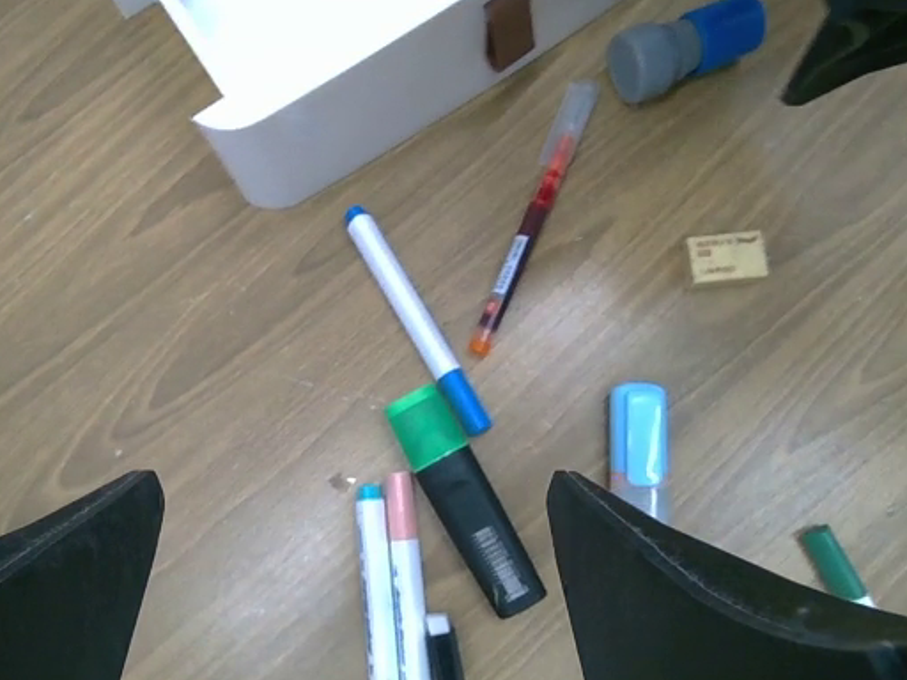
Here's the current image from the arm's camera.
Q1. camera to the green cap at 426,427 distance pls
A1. 306 mm

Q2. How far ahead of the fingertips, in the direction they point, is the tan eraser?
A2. 164 mm

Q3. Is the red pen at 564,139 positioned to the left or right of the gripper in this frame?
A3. right

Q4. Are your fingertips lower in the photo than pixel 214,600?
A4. no

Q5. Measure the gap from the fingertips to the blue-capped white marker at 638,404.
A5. 189 mm

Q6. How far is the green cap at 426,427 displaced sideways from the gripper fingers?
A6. right: 26 mm

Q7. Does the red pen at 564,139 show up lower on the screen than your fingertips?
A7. no

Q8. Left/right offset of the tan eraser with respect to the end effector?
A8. right: 164 mm

